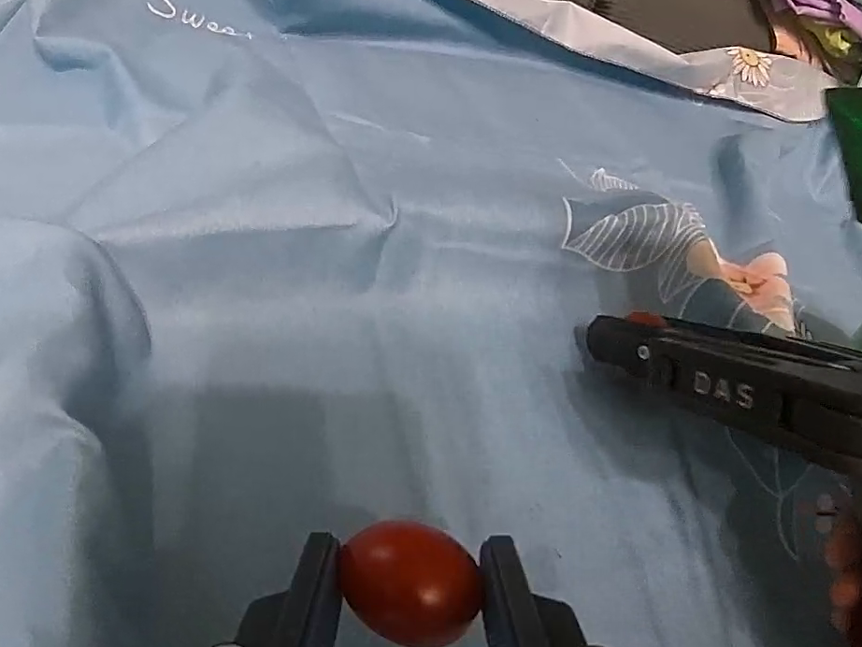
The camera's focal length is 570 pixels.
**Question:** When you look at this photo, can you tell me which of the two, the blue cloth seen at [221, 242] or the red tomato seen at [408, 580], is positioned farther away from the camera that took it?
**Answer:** the blue cloth

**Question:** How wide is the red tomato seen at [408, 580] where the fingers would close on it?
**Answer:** 2.9cm

